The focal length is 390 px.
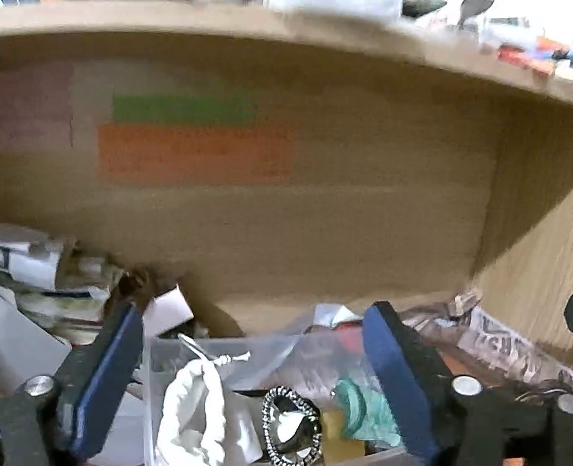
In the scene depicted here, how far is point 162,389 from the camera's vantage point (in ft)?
1.129

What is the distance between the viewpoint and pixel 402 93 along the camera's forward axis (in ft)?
1.398

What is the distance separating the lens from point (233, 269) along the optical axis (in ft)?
1.473

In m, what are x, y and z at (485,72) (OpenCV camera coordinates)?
(0.128, -0.098, 0.206)

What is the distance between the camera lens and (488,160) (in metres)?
0.499

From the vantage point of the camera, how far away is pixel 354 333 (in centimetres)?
39.8

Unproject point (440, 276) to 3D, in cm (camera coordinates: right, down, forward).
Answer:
(23.5, 6.8, 55.1)

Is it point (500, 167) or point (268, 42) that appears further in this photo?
point (500, 167)

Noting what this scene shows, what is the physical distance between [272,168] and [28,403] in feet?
1.229

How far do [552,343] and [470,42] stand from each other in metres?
0.404

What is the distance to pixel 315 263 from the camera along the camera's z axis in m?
0.479

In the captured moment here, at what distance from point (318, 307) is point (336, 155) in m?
0.194

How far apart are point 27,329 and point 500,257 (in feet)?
1.913

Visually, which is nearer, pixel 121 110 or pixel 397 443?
pixel 397 443

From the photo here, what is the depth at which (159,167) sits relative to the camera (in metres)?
0.382

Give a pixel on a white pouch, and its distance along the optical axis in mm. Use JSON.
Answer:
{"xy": [192, 423], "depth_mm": 232}

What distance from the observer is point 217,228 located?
42.5 centimetres
